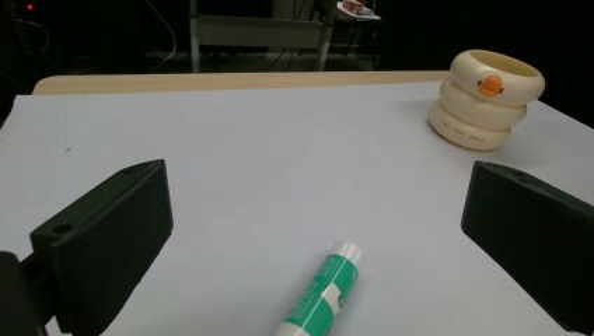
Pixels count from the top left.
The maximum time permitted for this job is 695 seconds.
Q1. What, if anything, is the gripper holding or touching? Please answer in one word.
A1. Nothing

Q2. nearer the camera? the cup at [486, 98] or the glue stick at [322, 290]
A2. The glue stick.

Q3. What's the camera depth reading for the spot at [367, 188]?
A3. 0.301m.

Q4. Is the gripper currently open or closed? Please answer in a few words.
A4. The gripper is open.

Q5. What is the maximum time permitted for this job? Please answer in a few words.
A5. 695 seconds

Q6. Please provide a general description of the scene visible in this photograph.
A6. The photograph shows a pale tabletop with a green and white tube near the lower edge and a cream-coloured, ringed container bearing an orange beak at the upper right. Two dark gripper jaws extend into view from the left and right sides. The background beyond the table is mostly dark, with a light-coloured frame and some cables visible.

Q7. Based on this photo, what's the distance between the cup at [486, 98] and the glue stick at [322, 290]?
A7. 0.297m.

